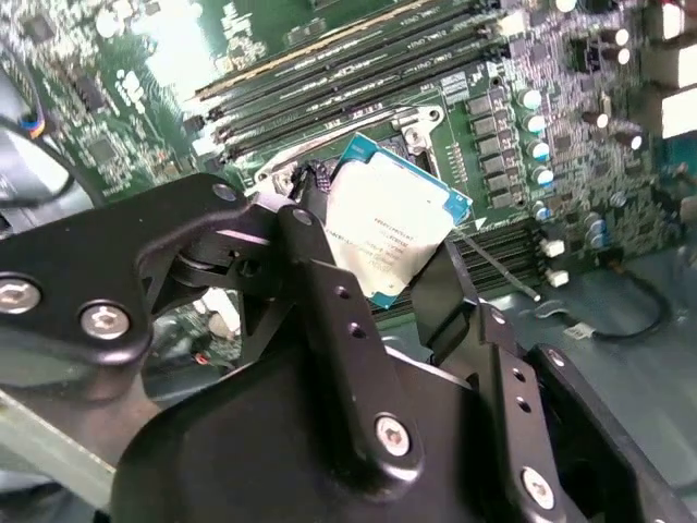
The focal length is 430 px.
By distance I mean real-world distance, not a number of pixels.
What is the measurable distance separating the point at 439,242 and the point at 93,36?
7.39 inches

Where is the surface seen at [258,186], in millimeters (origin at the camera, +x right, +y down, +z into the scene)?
(-47, -38, 228)

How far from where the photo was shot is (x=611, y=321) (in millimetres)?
220

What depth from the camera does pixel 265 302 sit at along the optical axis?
114 mm

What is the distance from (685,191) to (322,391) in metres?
0.224

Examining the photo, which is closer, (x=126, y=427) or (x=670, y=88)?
(x=126, y=427)

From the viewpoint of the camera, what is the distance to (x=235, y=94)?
209mm

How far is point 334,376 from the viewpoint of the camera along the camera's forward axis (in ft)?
0.231

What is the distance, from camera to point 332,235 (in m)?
0.152

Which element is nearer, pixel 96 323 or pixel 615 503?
pixel 96 323

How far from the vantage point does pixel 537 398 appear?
9.3 centimetres

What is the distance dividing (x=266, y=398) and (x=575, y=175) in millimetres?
219

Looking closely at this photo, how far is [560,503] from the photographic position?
2.72 inches

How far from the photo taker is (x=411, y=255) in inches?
6.15

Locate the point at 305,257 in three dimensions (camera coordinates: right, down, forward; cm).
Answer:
(-0.9, 0.0, 9.8)

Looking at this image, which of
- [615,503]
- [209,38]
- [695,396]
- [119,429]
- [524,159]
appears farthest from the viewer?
[524,159]

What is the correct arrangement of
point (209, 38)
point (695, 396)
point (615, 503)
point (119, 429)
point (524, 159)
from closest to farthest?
1. point (119, 429)
2. point (615, 503)
3. point (695, 396)
4. point (209, 38)
5. point (524, 159)

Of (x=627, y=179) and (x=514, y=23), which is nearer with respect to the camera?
(x=514, y=23)

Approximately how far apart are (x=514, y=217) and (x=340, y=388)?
0.659ft

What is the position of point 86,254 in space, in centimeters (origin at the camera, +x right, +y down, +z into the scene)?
(-4.3, -0.1, 7.1)

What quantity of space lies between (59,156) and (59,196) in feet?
0.134

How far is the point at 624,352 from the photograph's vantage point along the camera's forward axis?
204 mm

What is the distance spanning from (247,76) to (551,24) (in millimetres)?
142
